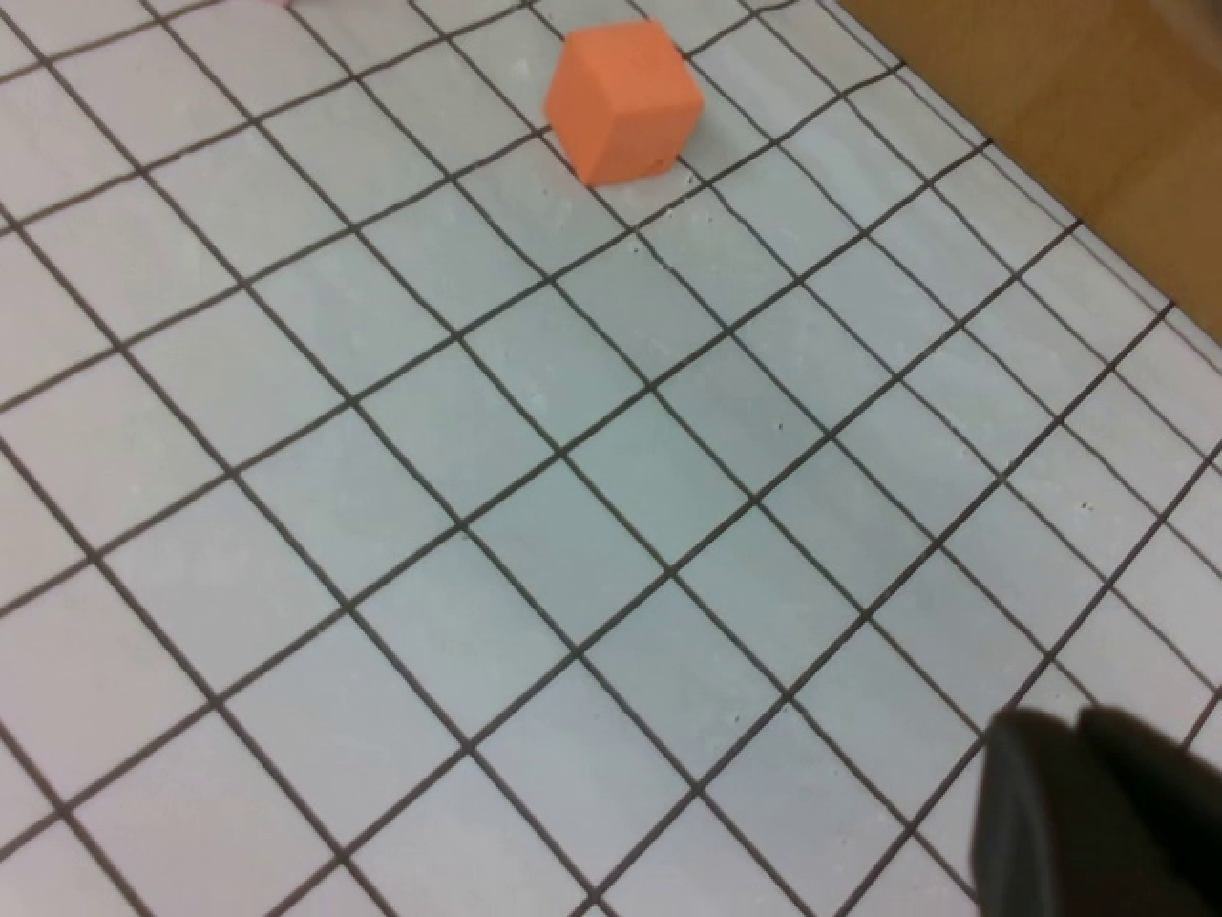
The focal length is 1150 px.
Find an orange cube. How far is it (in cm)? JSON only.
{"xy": [623, 100], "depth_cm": 36.6}
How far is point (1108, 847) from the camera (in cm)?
8.7
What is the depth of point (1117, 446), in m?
0.41
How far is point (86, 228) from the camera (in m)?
0.33
